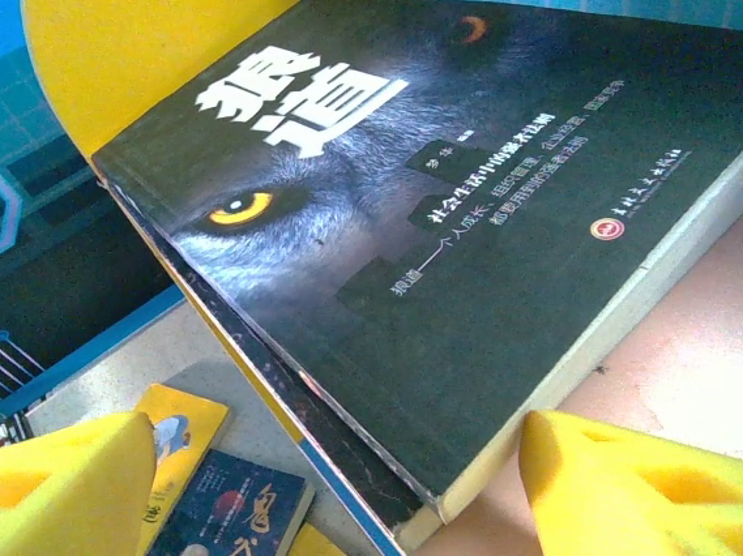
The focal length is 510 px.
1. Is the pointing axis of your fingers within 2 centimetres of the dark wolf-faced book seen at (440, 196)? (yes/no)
no
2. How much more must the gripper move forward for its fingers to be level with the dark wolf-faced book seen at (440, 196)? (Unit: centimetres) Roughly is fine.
5 centimetres
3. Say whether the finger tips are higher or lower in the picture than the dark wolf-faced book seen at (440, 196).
lower
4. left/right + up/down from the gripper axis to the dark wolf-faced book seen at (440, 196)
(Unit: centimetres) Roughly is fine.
3 centimetres to the right and 3 centimetres up
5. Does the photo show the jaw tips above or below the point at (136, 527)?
above
